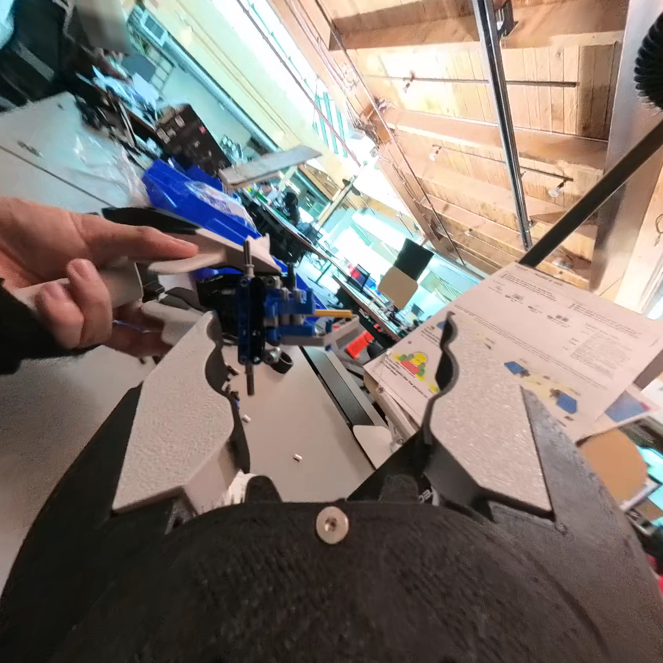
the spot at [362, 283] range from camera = 484.1 centimetres
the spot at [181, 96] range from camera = 475.3 centimetres
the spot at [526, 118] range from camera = 321.8 centimetres
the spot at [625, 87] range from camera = 131.1 centimetres
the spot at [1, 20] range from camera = 234.3 centimetres
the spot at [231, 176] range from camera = 125.8 centimetres
